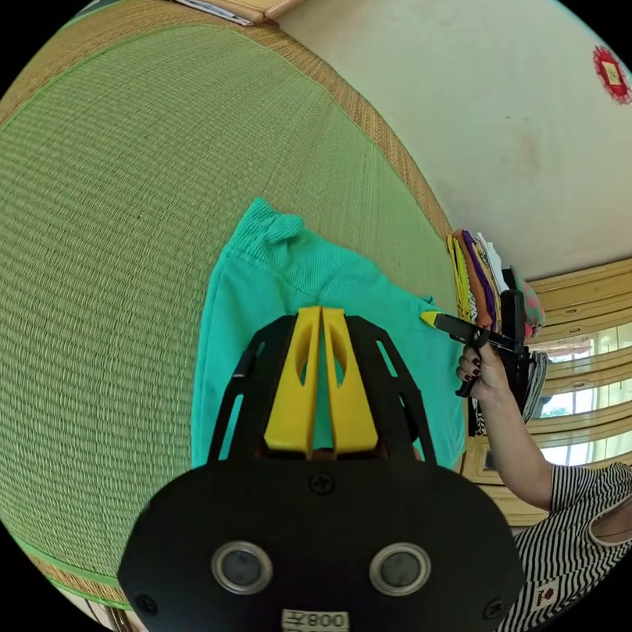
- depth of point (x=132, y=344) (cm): 12
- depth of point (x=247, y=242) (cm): 18
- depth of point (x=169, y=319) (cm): 14
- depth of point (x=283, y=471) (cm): 5
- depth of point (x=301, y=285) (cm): 21
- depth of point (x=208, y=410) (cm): 14
